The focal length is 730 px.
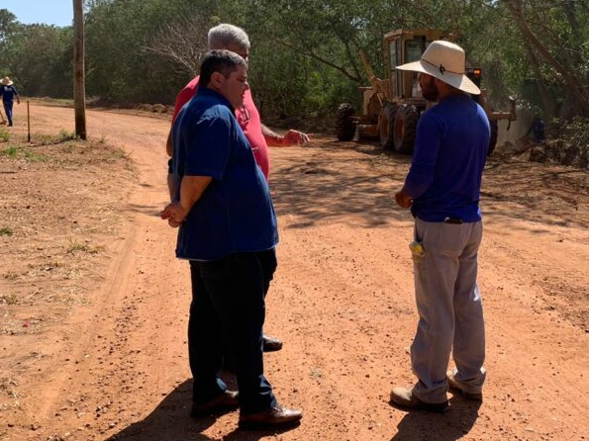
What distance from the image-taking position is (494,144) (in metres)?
15.7

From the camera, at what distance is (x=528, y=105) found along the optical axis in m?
20.1

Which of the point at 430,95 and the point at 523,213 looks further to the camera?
the point at 523,213

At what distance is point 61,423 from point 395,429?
1.68 metres

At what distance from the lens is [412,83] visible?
1669cm

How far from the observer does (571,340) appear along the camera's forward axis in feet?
15.5

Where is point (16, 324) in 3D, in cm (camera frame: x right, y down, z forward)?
(-188, 71, 516)

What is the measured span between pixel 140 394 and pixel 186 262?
2.82m

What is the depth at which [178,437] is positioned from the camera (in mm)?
3630

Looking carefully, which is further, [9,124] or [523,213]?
[9,124]

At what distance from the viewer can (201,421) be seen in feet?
12.4

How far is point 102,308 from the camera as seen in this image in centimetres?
555

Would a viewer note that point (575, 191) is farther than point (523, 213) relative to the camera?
Yes

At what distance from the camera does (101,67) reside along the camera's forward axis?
150ft

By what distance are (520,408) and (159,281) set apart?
3.39 metres

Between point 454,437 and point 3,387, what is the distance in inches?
97.2

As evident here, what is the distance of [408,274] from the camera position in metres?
6.27

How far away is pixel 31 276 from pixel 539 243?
16.1 ft

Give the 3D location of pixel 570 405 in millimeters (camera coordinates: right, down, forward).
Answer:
(1477, 993, 3801)

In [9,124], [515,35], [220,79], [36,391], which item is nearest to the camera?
[220,79]

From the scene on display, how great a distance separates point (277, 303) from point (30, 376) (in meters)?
1.90

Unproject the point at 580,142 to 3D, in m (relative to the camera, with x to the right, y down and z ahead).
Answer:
(5.91, -1.60, 14.49)

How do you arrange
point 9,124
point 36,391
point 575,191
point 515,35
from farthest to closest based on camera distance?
point 9,124
point 515,35
point 575,191
point 36,391
